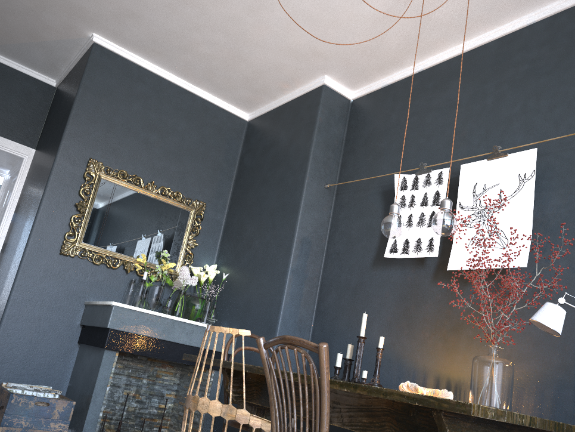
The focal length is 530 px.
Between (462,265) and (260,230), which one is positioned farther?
(260,230)

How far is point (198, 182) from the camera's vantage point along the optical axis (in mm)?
4641

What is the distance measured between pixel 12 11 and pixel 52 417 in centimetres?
304

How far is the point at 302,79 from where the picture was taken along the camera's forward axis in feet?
14.0

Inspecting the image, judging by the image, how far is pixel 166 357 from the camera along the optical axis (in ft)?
12.0

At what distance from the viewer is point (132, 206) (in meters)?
4.22

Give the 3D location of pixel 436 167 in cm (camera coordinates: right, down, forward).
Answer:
(95, -30, 337)

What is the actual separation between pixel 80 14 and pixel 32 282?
2.01 m

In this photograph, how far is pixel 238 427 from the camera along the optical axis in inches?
103

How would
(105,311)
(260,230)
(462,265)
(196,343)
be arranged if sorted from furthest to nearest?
(260,230) → (196,343) → (105,311) → (462,265)

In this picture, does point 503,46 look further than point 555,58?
Yes

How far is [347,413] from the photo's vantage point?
1947 millimetres

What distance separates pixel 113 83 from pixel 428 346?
313 cm

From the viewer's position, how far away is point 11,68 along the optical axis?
4.90 metres

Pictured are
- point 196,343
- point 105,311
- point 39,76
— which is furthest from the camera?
point 39,76

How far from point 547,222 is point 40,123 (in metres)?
4.41

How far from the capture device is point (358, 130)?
4.14 m

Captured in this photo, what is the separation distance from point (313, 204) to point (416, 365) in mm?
1449

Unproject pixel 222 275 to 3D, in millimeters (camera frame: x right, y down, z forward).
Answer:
(-551, 503, 4469)

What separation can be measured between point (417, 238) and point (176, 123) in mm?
2427

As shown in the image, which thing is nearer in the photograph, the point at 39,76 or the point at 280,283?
the point at 280,283

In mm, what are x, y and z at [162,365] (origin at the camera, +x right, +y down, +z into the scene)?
(-992, 1189, 4183)

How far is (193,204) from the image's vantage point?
4561mm
